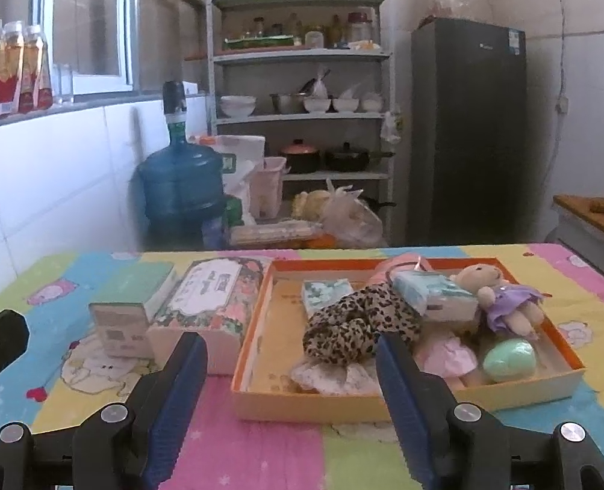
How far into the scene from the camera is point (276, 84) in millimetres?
2116

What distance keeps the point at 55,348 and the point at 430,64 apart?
1.98 meters

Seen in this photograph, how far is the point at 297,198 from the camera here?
169.5 centimetres

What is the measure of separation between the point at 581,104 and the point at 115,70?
2.07m

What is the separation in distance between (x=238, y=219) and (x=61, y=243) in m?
0.80

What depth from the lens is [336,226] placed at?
3.733 feet

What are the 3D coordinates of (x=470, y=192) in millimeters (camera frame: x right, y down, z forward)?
(913, -286, 1863)

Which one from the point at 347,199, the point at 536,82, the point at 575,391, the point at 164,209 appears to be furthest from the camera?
the point at 536,82

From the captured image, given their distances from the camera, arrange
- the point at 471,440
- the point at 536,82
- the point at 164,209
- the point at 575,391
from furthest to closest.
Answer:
the point at 536,82, the point at 164,209, the point at 575,391, the point at 471,440

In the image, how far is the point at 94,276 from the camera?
493 millimetres

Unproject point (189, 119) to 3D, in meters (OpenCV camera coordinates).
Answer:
(-0.511, -0.573, 1.572)

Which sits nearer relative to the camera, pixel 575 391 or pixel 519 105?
pixel 575 391

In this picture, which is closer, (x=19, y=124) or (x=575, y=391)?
(x=575, y=391)

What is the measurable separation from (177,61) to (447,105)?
57.83 inches

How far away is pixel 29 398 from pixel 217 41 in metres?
2.02

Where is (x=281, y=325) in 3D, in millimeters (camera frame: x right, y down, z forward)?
(-21, 84, 381)

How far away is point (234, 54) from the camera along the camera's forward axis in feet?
5.75

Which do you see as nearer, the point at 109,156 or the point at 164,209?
the point at 109,156

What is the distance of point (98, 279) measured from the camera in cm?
48.9

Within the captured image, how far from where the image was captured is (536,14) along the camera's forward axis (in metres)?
1.53

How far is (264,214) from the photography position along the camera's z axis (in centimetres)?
156.5

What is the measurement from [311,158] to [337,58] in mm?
606

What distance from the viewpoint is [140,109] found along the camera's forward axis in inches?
41.36
